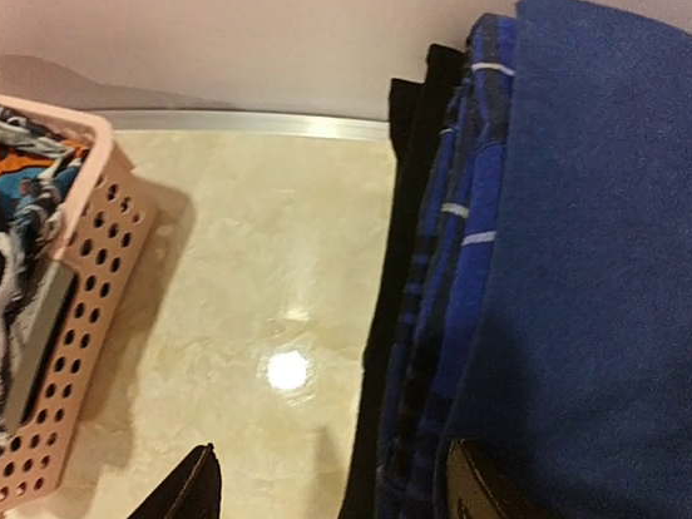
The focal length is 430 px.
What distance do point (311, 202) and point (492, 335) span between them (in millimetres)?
159

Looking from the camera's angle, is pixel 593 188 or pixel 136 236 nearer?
pixel 593 188

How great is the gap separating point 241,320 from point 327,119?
5.16 inches

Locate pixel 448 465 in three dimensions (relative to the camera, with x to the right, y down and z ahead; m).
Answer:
(0.025, 0.050, 0.094)

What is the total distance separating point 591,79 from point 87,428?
286 mm

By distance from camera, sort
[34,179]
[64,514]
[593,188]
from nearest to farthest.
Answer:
[593,188], [34,179], [64,514]

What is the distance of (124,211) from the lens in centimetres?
19.5

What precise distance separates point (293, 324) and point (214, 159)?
112 millimetres

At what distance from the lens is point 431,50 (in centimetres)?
18.4

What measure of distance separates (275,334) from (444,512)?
0.143 m

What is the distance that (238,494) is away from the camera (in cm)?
19.1

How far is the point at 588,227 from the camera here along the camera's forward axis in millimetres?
99

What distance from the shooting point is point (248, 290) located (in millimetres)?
223

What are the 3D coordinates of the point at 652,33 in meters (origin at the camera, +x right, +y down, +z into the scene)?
(0.110, -0.078, 0.109)

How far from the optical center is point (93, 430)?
20.0cm

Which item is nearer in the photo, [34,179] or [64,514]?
[34,179]

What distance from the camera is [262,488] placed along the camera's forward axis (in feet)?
0.631

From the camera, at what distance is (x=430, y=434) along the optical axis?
9.7 centimetres

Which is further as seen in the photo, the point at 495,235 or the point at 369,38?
the point at 369,38

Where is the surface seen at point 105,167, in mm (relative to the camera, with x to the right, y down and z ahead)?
(-106, -40, 165)

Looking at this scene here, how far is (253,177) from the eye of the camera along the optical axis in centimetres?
24.3

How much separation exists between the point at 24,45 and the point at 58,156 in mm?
100

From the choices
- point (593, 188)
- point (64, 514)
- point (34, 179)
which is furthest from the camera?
point (64, 514)
